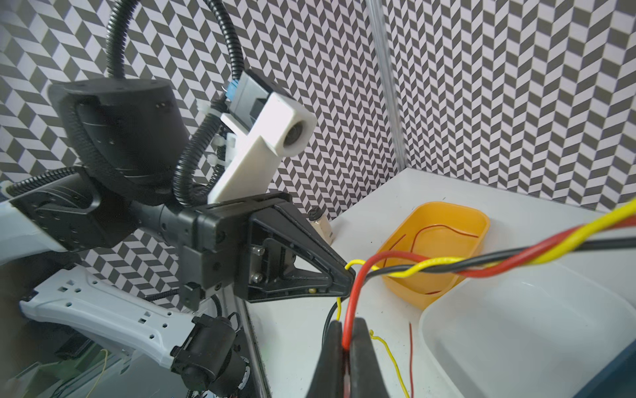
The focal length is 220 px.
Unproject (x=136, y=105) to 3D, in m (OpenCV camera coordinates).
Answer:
(-0.140, -0.066, 0.156)

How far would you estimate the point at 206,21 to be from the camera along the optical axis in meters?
0.509

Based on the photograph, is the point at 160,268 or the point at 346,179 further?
the point at 346,179

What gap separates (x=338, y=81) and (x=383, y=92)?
185 mm

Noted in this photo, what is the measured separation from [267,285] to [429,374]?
1.086 feet

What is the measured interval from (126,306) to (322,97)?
0.650 meters

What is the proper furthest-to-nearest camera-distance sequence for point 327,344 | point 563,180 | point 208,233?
point 563,180 > point 208,233 > point 327,344

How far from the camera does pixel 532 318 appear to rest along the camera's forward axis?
0.359 metres

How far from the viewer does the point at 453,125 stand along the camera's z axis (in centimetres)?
66.6

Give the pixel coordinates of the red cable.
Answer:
(354,292)

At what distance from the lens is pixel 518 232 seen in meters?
0.508

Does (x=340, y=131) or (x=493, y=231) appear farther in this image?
(x=340, y=131)

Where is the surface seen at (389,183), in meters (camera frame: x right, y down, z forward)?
(0.218, -0.081, 0.891)

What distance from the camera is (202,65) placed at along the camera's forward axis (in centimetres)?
52.6

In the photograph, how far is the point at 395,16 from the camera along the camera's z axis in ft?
2.182

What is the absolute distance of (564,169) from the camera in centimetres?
49.0

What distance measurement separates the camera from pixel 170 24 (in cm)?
47.8

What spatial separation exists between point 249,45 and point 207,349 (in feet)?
2.094
